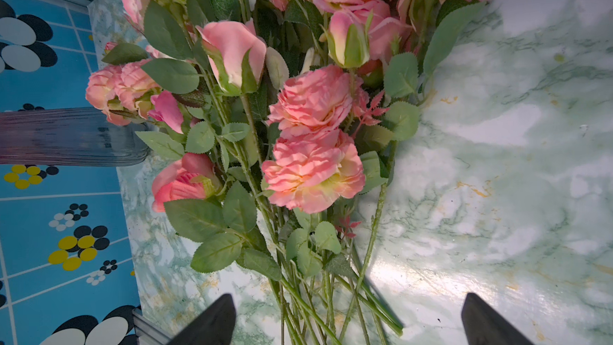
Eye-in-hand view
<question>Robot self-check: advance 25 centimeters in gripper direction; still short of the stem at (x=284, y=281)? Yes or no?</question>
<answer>No</answer>
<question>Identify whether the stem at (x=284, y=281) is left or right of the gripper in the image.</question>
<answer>Left</answer>
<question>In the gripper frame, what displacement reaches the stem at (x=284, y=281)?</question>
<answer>Left by 6.5 centimeters, down by 12.7 centimeters and forward by 11.8 centimeters</answer>
